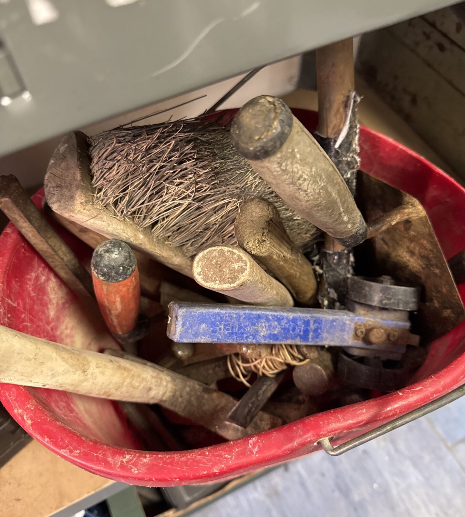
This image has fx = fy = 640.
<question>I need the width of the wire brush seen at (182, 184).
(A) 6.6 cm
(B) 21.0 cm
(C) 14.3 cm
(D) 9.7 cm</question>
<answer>D</answer>
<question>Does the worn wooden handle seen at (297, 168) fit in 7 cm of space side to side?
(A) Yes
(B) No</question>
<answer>A</answer>
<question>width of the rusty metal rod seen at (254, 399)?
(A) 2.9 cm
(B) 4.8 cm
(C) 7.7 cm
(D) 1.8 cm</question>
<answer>D</answer>
